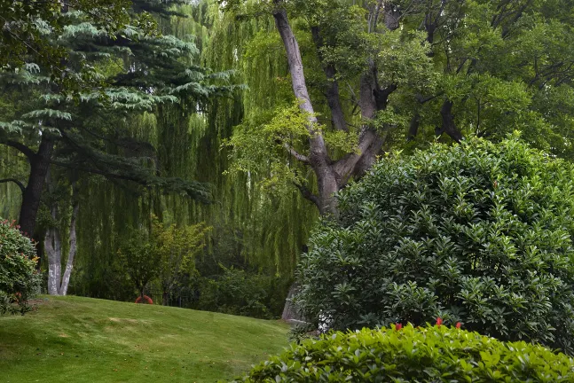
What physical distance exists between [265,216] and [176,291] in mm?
6478

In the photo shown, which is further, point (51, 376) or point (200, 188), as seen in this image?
point (200, 188)

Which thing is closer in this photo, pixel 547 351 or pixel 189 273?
pixel 547 351

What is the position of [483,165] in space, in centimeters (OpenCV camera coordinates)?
(223, -30, 705)

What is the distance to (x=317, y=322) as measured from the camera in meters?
7.56

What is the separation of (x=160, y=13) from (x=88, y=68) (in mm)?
12540

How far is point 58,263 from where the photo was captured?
2092cm

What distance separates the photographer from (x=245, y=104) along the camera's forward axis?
18312 millimetres

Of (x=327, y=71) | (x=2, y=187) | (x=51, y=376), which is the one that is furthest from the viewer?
(x=2, y=187)

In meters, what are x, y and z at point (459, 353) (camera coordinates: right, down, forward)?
(1.08, 1.01, 3.89)

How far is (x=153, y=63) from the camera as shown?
17547 millimetres

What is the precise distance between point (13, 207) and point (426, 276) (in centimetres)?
1794

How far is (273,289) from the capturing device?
78.0 ft

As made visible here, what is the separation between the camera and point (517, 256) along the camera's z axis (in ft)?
21.3

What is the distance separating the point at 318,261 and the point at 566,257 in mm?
2708

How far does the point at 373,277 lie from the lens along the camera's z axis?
23.3 feet

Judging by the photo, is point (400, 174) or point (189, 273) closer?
point (400, 174)

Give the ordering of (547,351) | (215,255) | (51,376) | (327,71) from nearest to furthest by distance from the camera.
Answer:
1. (547,351)
2. (51,376)
3. (327,71)
4. (215,255)

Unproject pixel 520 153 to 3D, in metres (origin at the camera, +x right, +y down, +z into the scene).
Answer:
(2.74, -0.44, 7.30)

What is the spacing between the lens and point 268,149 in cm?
1535

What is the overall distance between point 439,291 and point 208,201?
1218 centimetres

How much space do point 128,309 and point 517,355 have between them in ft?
39.5

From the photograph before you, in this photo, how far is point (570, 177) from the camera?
7582 millimetres
